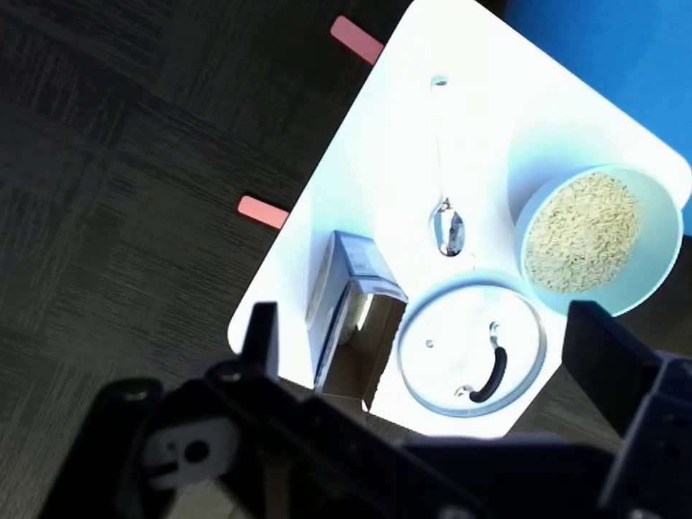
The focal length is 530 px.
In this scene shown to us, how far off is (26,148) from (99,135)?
0.148 meters

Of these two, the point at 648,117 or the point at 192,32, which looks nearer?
the point at 648,117

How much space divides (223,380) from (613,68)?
2.374 ft

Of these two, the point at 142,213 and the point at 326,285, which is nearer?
the point at 326,285

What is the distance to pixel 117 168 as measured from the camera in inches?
42.25

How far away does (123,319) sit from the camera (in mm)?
1188

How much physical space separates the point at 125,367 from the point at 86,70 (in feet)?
2.174

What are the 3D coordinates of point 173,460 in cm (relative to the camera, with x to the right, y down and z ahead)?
(-3.7, 4.3, 11.0)

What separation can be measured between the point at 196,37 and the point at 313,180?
66.7cm

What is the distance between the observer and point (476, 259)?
0.560 meters

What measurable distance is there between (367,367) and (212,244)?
31.88 inches

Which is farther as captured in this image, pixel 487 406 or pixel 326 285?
pixel 487 406

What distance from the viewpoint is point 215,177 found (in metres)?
1.110

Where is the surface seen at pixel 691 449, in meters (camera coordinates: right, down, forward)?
(0.056, 0.031, 0.088)

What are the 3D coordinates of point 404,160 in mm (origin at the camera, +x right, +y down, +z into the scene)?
(56, -96, 516)

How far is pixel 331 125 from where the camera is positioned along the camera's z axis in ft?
3.662

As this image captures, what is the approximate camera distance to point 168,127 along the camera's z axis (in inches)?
41.80

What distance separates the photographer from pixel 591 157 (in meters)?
0.538

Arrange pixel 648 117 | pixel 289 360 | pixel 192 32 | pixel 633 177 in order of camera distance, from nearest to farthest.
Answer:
pixel 633 177, pixel 289 360, pixel 648 117, pixel 192 32

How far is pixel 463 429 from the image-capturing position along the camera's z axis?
0.628 m

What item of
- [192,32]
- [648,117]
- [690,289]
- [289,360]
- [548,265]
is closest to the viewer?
[548,265]

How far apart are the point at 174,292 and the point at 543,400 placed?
1003 mm

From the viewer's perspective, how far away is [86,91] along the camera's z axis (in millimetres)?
1016
